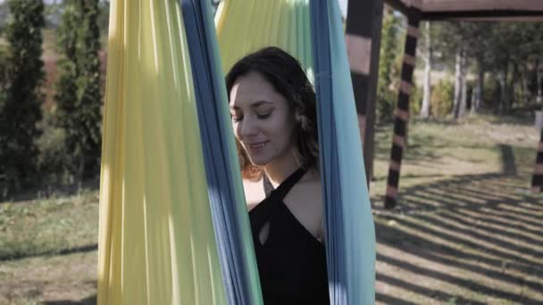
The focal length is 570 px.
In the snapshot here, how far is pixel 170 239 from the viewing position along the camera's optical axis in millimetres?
1241

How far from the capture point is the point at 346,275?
127 centimetres

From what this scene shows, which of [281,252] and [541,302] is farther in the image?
[541,302]

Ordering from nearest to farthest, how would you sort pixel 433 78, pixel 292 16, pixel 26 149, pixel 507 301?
1. pixel 292 16
2. pixel 507 301
3. pixel 26 149
4. pixel 433 78

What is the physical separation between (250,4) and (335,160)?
843 millimetres

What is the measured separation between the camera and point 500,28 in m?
14.7

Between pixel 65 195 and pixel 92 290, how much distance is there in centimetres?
278

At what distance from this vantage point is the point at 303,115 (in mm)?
1403

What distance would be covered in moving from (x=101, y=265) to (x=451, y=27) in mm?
15814

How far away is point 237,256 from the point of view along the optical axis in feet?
3.98

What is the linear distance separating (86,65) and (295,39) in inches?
225

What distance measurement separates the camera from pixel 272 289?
4.32ft

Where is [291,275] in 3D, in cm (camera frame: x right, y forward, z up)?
(5, 129, -28)

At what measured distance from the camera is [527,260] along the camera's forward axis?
421cm

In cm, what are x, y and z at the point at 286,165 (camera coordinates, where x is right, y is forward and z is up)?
(4, 143, -3)

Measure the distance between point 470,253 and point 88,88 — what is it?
4.93 m

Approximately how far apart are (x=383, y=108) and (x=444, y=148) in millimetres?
3356

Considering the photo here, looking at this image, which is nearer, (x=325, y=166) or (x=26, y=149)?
(x=325, y=166)

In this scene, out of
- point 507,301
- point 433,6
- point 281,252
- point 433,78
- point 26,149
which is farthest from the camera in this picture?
point 433,78

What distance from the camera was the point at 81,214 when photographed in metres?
5.18

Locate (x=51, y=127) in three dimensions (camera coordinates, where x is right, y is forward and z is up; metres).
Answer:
(-3.01, 7.76, 0.34)

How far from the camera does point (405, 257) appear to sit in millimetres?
4215
